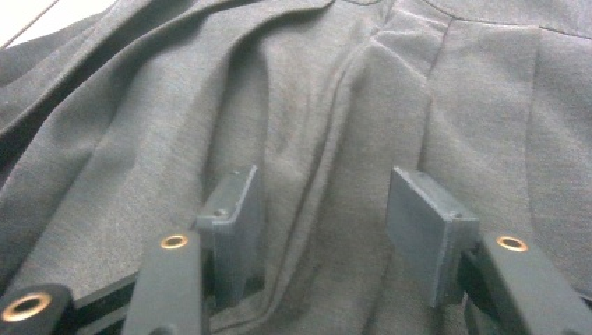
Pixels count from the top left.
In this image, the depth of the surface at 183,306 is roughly 5.4 cm.
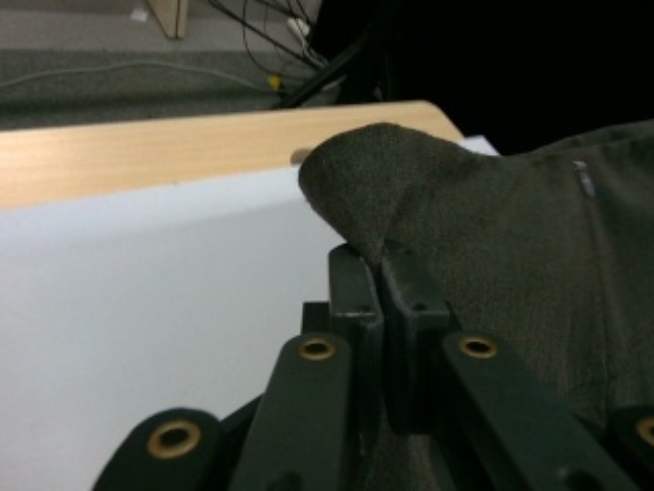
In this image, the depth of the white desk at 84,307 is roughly 28.8 cm.
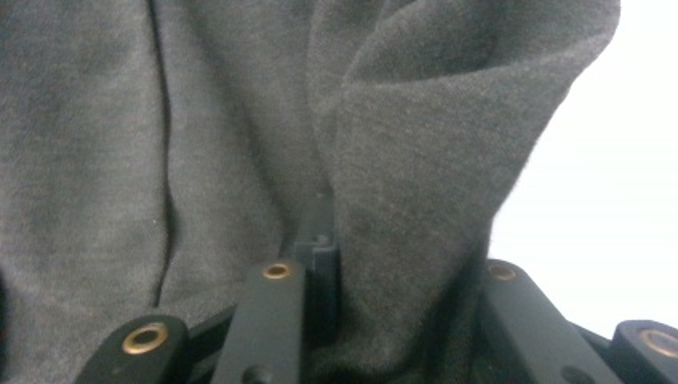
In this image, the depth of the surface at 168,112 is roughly 14.3 cm.
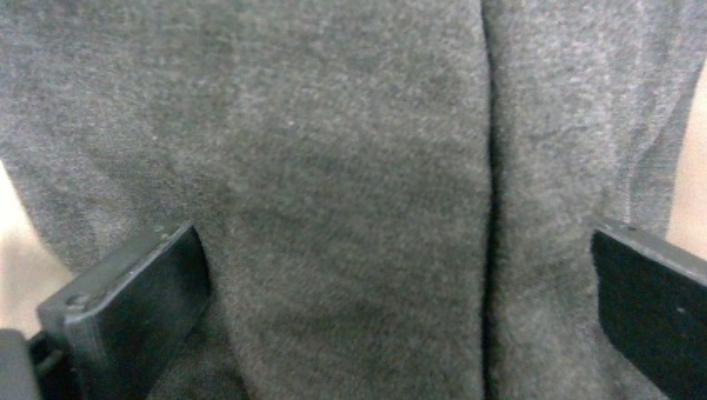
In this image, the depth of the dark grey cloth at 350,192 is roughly 8.6 cm.
